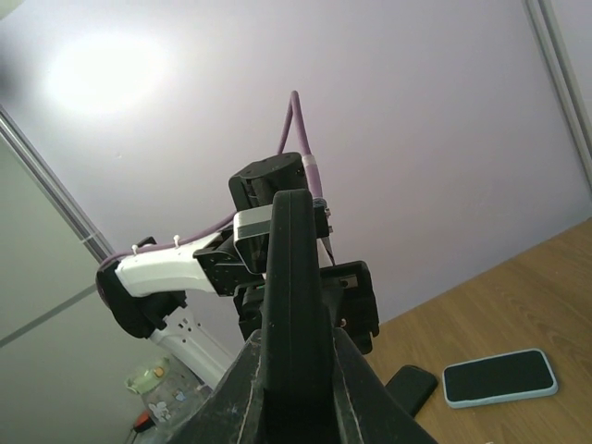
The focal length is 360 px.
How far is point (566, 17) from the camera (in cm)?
64.7
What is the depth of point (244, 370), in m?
0.070
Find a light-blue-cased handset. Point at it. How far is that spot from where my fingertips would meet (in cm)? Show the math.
Where the fingertips would meet: at (299, 347), depth ≈ 9.6 cm
Light-blue-cased handset: at (499, 377), depth ≈ 53.3 cm
Ahead = object depth - fingertip depth = 53.3 - 9.6 = 43.7 cm
Right of the fingertips ≈ 30.1 cm
Down from the fingertips ≈ 19.7 cm
Distance = √(ahead² + right² + down²) = √(43.7² + 30.1² + 19.7²) = 56.6 cm
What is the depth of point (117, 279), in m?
0.488
